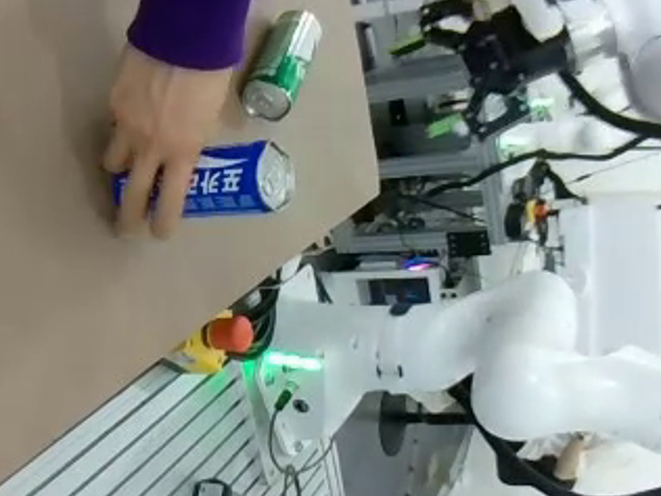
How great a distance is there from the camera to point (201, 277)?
675 mm

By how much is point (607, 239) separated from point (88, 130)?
242.8cm

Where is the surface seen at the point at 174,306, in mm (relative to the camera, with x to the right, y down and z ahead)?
(-133, 49, 633)

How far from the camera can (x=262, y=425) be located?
997 mm

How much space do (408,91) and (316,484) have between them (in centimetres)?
178.8

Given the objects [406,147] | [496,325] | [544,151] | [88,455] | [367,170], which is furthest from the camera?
[406,147]

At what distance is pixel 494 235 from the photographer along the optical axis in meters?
2.639

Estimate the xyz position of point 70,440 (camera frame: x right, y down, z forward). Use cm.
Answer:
(-24.8, 18.2, 67.4)

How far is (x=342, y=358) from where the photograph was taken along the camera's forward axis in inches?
37.88

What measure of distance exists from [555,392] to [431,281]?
7.593 ft

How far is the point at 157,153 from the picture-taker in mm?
519

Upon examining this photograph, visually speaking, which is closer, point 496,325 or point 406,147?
point 496,325

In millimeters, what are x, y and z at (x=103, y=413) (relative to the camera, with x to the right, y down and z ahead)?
(-227, 165, 721)

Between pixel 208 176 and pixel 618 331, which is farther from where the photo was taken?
pixel 618 331

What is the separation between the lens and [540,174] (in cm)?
275.2

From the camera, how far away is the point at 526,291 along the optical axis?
88.3cm

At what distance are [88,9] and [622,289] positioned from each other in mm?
2444

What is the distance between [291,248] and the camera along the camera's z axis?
2.743 ft

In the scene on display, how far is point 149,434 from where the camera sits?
789mm

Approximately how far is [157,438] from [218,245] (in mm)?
249

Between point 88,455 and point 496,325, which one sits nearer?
point 88,455

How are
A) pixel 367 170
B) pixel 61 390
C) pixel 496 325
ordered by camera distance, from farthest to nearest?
1. pixel 367 170
2. pixel 496 325
3. pixel 61 390

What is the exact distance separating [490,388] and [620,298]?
199.9cm
